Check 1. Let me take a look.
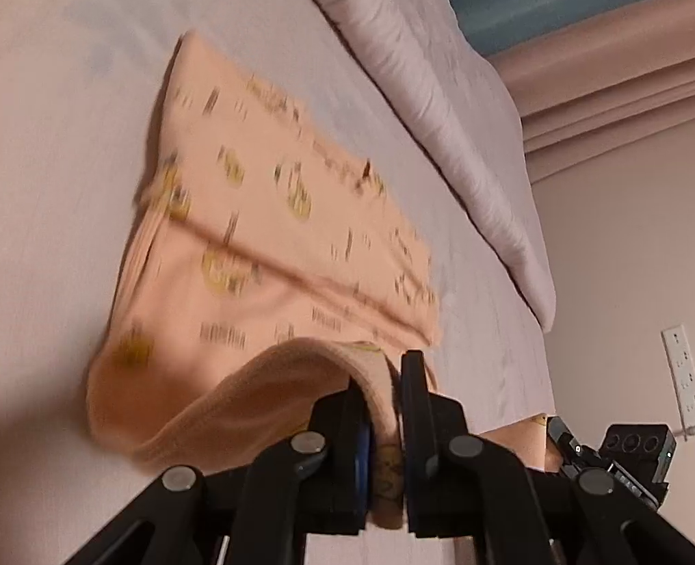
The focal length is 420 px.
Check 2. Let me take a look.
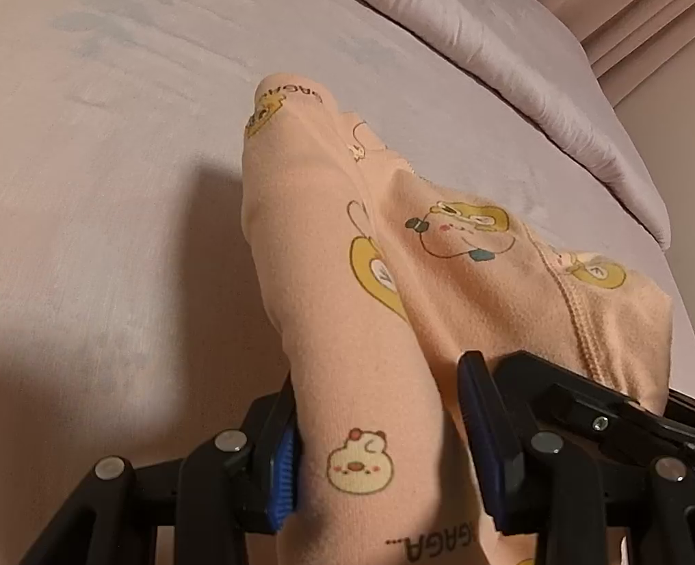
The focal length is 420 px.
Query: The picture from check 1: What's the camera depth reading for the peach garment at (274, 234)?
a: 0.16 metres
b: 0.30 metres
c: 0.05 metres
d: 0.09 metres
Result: b: 0.30 metres
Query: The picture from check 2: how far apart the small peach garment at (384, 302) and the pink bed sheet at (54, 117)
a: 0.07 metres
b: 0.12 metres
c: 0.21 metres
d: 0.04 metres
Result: c: 0.21 metres
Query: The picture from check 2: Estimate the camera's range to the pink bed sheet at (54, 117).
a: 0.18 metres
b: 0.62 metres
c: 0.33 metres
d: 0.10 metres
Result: a: 0.18 metres
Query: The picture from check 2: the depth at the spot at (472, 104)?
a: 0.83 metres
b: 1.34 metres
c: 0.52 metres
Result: c: 0.52 metres
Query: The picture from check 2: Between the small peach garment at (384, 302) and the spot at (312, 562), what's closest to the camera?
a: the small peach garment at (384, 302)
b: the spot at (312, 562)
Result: b: the spot at (312, 562)
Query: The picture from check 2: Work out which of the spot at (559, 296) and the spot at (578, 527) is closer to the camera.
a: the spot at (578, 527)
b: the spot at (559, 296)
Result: a: the spot at (578, 527)
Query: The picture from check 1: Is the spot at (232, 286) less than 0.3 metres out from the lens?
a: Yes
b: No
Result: a: Yes
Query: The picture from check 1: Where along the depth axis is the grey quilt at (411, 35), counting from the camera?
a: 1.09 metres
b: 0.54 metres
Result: b: 0.54 metres
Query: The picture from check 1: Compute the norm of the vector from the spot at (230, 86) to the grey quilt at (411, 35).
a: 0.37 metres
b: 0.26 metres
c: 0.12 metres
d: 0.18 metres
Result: a: 0.37 metres
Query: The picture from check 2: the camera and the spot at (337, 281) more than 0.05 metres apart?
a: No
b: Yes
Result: b: Yes
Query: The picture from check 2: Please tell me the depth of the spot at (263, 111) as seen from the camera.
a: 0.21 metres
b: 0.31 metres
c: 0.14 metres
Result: c: 0.14 metres
